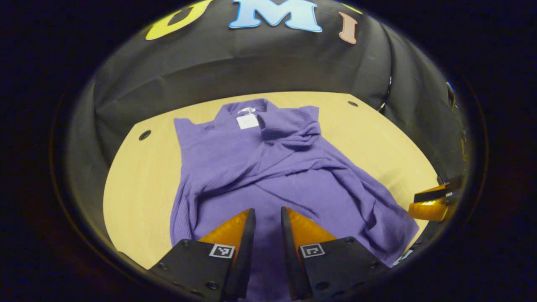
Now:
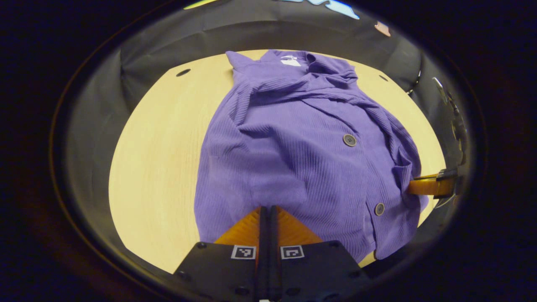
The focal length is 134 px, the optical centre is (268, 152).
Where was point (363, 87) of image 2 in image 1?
[329, 127]
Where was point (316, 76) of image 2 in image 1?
[271, 144]
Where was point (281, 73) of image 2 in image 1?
[232, 147]
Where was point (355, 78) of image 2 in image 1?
[317, 134]
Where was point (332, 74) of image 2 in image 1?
[289, 136]
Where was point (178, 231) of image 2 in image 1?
out of view
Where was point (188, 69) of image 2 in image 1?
[149, 131]
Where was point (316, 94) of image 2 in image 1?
[270, 175]
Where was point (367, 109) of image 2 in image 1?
[334, 171]
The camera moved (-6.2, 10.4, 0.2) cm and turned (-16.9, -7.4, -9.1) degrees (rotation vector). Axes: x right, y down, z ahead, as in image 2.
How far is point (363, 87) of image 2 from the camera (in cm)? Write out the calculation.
Same point in image 1: (329, 127)
Lens distortion: too large to triangulate
Depth: about 30.5 cm
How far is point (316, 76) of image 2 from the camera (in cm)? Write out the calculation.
Same point in image 1: (271, 144)
Lens distortion: too large to triangulate
Depth: about 24.1 cm
